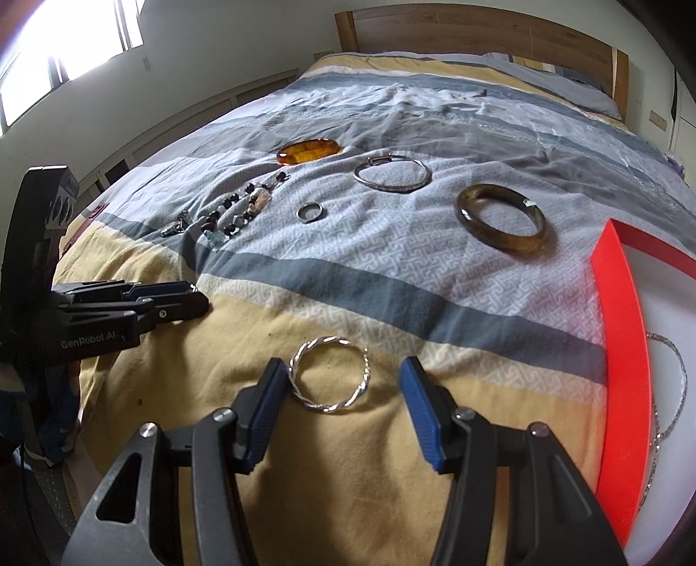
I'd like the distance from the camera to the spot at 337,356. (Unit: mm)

Maybe 118 mm.

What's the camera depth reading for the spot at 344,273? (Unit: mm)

148 mm or so.

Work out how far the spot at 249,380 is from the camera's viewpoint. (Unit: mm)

That's 116 mm.

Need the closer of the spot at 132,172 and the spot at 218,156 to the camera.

The spot at 218,156, I think.

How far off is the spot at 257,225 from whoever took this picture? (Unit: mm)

It's roughly 200 mm from the lens.

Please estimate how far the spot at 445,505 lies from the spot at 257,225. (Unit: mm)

213 mm

